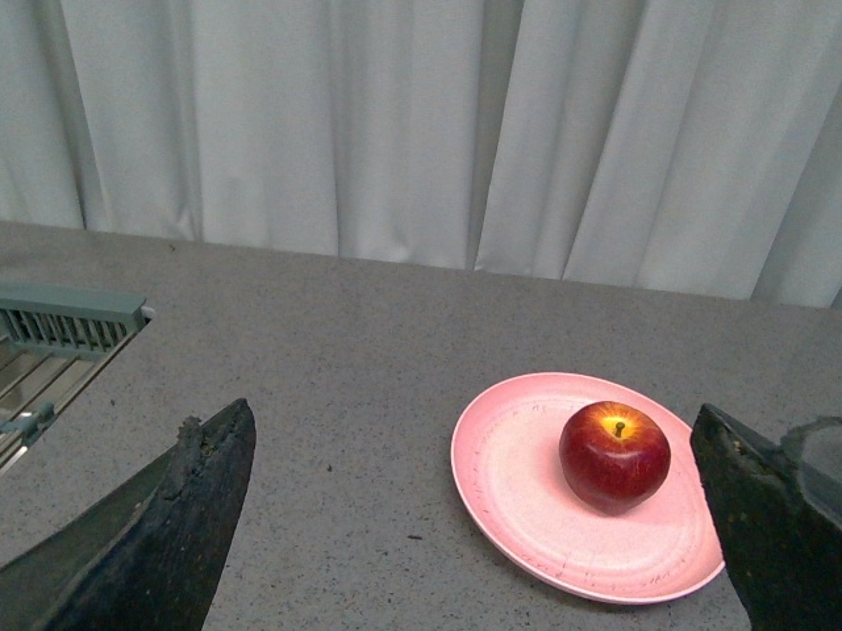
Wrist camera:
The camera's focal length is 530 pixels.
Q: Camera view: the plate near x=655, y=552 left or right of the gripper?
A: Right.
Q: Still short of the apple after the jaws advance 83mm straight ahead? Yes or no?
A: Yes.
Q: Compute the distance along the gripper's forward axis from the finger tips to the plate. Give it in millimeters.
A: 172mm.
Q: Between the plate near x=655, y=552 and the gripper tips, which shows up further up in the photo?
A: The gripper tips.
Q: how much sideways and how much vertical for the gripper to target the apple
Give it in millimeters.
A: Right 132mm; down 206mm.
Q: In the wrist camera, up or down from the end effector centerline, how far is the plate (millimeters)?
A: Down 276mm.
